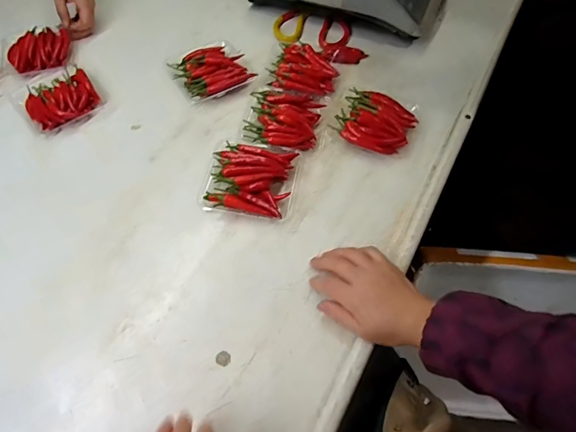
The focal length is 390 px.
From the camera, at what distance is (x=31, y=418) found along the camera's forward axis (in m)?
0.390

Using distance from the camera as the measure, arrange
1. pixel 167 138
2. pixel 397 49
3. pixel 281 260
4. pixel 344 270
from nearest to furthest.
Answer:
pixel 344 270 → pixel 281 260 → pixel 167 138 → pixel 397 49

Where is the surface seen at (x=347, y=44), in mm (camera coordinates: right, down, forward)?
(114, -330, 772)

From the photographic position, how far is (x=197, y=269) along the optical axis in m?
0.485

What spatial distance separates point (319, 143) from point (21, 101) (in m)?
0.490

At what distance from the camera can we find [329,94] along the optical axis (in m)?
0.665

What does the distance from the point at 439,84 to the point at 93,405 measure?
683 millimetres

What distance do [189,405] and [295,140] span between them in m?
0.381

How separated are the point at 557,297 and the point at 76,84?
3.294 ft

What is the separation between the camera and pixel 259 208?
1.726ft

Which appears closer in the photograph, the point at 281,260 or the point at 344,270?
the point at 344,270

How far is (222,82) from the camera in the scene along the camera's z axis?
64.9 centimetres

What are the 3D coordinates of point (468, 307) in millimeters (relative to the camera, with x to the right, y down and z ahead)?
(171, 87, 393)

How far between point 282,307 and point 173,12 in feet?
2.203

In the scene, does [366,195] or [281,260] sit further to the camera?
[366,195]

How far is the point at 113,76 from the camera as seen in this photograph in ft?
2.120

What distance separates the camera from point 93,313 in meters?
0.449

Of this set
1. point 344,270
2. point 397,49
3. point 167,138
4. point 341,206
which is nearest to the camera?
point 344,270

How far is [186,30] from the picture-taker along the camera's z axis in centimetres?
78.8

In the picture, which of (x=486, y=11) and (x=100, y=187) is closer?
(x=100, y=187)

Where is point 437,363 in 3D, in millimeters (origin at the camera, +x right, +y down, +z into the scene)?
(142, 141, 392)

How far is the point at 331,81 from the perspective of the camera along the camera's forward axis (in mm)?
686

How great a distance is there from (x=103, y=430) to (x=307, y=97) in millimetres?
522
